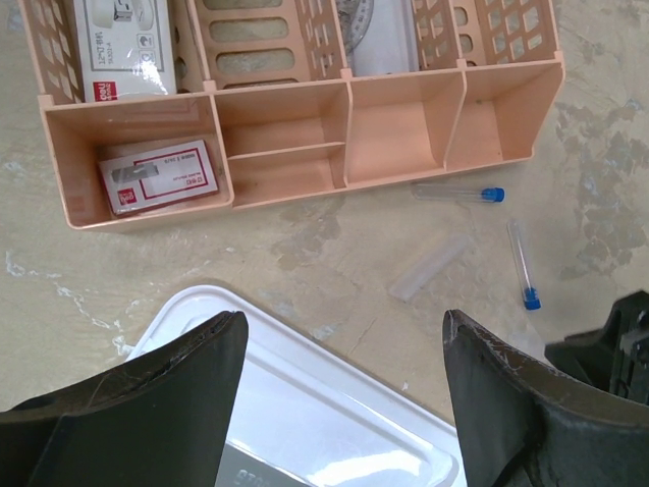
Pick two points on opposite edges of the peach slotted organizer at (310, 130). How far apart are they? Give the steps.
Actual size ≈ 32.9 cm
Opposite edges: (42, 114), (545, 114)
Size in the image = 545 - 42 = 503 px
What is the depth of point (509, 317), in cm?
40.1
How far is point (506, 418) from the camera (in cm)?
8.4
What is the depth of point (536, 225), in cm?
40.8
